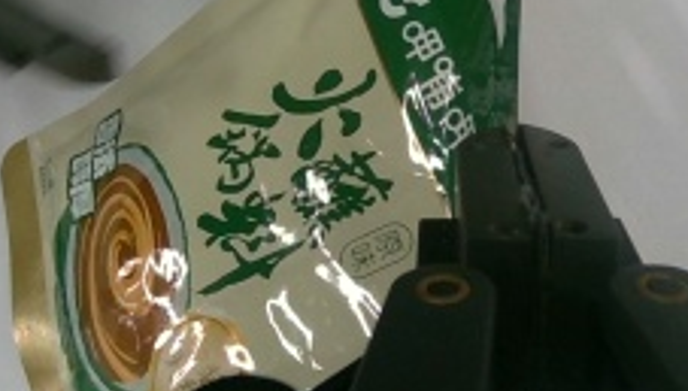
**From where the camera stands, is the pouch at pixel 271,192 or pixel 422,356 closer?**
pixel 422,356

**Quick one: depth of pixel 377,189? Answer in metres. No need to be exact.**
about 0.16 m

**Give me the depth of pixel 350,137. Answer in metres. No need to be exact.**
about 0.17 m

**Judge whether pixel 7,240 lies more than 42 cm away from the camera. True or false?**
false

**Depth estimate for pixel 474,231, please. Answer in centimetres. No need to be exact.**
about 8 cm

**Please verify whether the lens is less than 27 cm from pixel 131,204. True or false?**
true

